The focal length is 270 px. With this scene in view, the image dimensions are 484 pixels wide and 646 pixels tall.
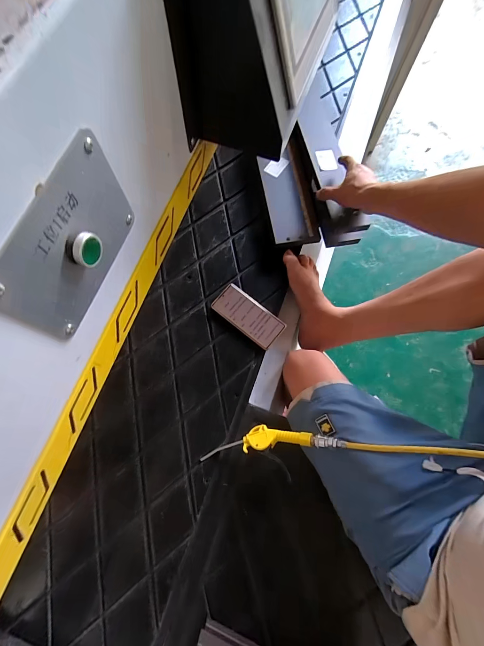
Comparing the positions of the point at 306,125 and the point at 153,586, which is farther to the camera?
the point at 306,125

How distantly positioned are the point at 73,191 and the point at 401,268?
1711 mm

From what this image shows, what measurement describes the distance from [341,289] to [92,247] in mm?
1556

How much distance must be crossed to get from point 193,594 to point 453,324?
65.1 cm

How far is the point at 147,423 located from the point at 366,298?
1431 mm

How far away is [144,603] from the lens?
417 mm

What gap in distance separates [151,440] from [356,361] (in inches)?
46.09

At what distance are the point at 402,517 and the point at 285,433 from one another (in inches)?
7.90

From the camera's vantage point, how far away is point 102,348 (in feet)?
1.043

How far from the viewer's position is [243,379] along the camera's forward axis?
0.566 metres

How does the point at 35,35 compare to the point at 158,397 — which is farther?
the point at 158,397

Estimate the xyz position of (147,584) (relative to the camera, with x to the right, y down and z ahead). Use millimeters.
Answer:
(-172, 476, 429)

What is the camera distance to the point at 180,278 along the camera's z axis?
0.648m

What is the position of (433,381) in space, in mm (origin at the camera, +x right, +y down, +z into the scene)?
(996, 321, 1388)

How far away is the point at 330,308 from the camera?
22.75 inches

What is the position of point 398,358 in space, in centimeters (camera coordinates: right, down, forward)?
(81.2, 20.0, 139.1)

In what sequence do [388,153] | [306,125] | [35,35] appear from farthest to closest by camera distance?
[388,153], [306,125], [35,35]

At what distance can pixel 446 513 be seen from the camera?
33.0cm

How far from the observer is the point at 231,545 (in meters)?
0.455

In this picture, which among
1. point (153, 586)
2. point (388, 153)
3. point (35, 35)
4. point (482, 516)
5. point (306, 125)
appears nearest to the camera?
point (35, 35)

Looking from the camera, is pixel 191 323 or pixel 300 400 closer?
pixel 300 400

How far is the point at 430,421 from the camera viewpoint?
131.7 cm

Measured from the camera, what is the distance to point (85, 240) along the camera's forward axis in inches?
9.10
